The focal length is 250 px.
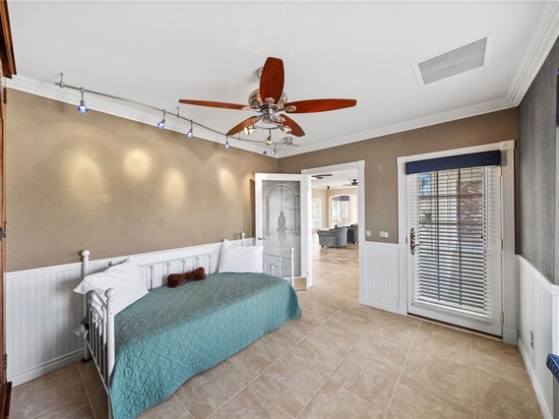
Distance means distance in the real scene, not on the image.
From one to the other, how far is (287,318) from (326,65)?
2813mm

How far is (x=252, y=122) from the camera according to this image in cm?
213

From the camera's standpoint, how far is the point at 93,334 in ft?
6.78

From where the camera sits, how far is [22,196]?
2.08 meters

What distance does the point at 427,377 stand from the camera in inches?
86.2

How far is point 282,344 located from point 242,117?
2.67 m

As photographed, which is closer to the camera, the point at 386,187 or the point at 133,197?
the point at 133,197

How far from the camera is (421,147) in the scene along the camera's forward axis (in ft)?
10.8

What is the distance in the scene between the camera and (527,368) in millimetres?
2305

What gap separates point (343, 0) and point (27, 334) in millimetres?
3531

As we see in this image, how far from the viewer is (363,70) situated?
2153 millimetres

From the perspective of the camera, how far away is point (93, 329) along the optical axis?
81.5 inches

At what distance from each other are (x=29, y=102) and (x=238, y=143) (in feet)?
8.11

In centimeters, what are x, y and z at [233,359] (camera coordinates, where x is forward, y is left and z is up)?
(239, 45, -146)

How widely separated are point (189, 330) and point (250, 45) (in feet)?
7.50

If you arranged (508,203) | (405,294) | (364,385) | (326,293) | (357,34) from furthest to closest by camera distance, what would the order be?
(326,293) > (405,294) > (508,203) > (364,385) > (357,34)

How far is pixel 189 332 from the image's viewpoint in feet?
6.70

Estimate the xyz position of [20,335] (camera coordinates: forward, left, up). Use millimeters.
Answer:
(2050, 2246, -1092)

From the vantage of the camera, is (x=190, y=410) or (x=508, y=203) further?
(x=508, y=203)

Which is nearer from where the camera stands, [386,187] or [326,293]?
[386,187]

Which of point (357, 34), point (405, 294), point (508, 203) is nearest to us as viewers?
point (357, 34)

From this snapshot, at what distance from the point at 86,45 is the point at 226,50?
1009mm

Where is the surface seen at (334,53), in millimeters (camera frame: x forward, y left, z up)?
(1909, -411, 1193)
